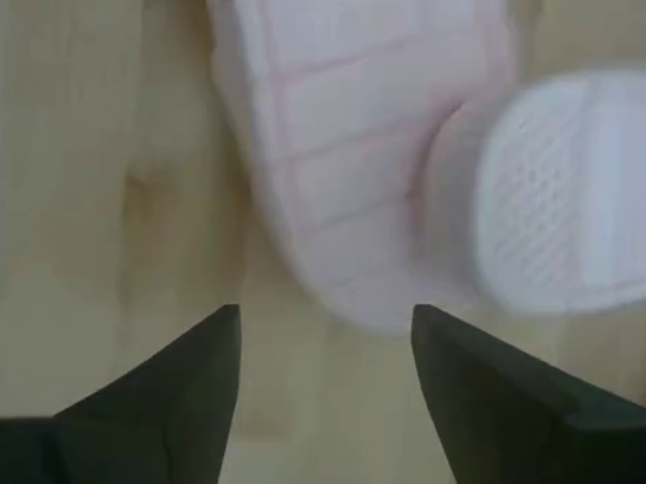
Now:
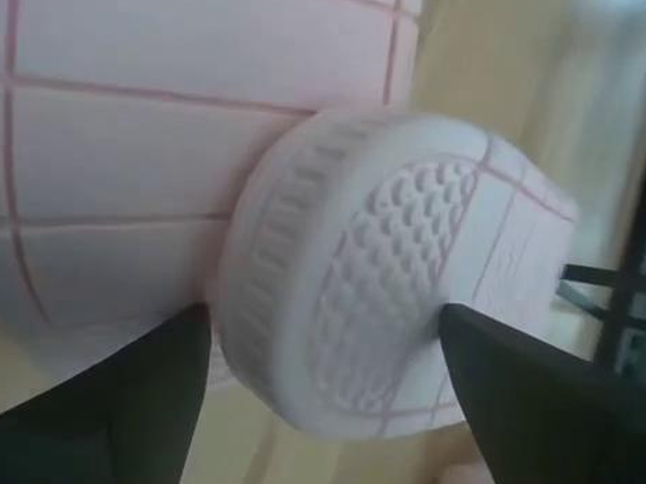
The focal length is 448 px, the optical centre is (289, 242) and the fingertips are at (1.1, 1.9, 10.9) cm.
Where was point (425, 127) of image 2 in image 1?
[532, 95]
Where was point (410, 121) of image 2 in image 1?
[518, 96]
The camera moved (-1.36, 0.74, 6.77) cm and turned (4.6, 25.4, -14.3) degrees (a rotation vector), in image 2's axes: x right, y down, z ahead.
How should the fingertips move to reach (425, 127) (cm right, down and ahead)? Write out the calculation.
In image 1: (532, 95)
Lens distortion: small
With the camera's turn undone = (532, 95) rotated by (-4.6, -25.4, 14.3) degrees = (332, 182)
Parallax in x = 332 - 425 = -93 px
Pixels from centre = 332 - 289 = 43 px
Depth = (focal length × move right - pixels from centre × move ahead) / parallax = (448 × (-1.36) - 43 × 6.77) / (-93) = (-609.28 - 291.11) / (-93) = -900.39 / (-93) = 9.7 cm
Right of the camera = (x - centre x) × depth / focal length = (425 - 289) × 9.7 / 448 = 2.9 cm
Down from the camera = (y - centre y) × depth / focal length = (127 - 242) × 9.7 / 448 = -2.5 cm
Offset = (right, down, depth) - fingertips = (2.9, -2.5, 9.7) - (1.1, 1.9, 10.9) = (1.8, -4.4, -1.2) cm
Is that point where the fingertips would close? no
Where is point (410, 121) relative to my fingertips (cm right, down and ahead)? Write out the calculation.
In image 1: (518, 96)
Lens distortion: small
With the camera's turn undone = (518, 96) rotated by (-4.6, -25.4, 14.3) degrees = (322, 179)
Parallax in x = 322 - 410 = -88 px
Pixels from centre = 322 - 289 = 33 px
Depth = (focal length × move right - pixels from centre × move ahead) / parallax = (448 × (-1.36) - 33 × 6.77) / (-88) = (-609.28 - 223.41) / (-88) = -832.69 / (-88) = 9.5 cm
Right of the camera = (x - centre x) × depth / focal length = (410 - 289) × 9.5 / 448 = 2.6 cm
Down from the camera = (y - centre y) × depth / focal length = (121 - 242) × 9.5 / 448 = -2.6 cm
Offset = (right, down, depth) - fingertips = (2.6, -2.6, 9.5) - (1.1, 1.9, 10.9) = (1.5, -4.5, -1.4) cm
Is that point where the fingertips would close? no
